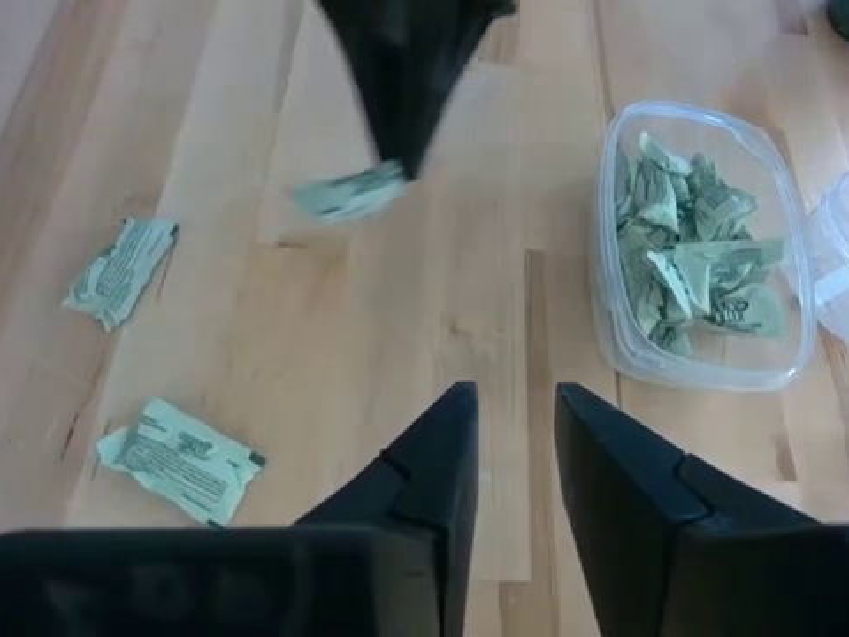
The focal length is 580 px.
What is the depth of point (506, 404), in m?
0.260
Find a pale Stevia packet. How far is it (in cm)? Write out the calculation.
Location: (191, 466)
Edges: (126, 427), (241, 495)
Span in the image = √((241 − 126)² + (495 − 427)²) = 134 px
Physical span ≈ 5.1 cm
Depth = focal length × physical span ÷ span in the image = 580 × 5.1 ÷ 134 = 22.1 cm
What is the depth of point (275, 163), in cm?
29.0
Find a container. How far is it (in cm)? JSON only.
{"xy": [763, 372], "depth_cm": 24.0}
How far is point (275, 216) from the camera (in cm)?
27.7
